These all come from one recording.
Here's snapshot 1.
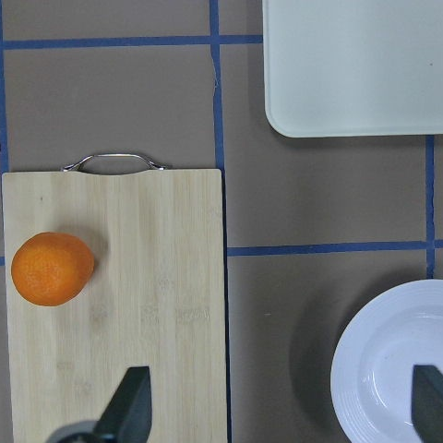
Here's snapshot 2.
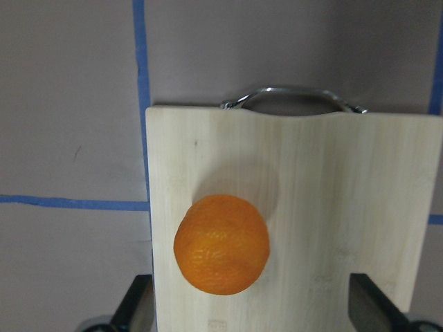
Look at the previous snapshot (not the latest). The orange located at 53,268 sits 318 millimetres from the gripper's fingertips.
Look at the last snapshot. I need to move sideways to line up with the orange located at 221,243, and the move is 14 millimetres to the left.
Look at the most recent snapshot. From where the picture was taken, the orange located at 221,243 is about 223 millimetres away.
